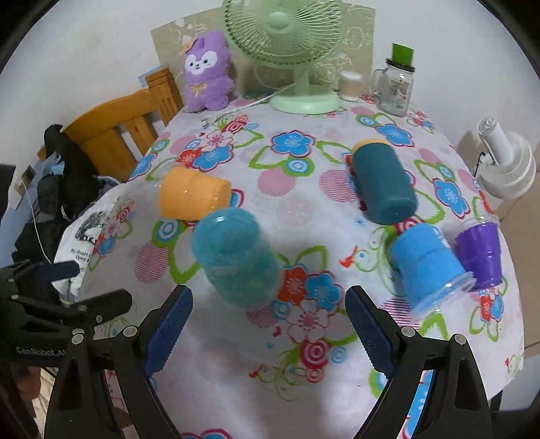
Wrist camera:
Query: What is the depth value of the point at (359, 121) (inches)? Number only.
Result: 14.3
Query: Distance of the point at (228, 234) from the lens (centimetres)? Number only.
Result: 14.6
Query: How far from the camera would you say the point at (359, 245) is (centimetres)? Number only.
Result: 21.7
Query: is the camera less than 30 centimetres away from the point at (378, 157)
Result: yes
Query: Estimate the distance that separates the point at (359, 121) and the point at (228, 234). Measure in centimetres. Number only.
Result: 38.6
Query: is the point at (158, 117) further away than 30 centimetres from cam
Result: yes
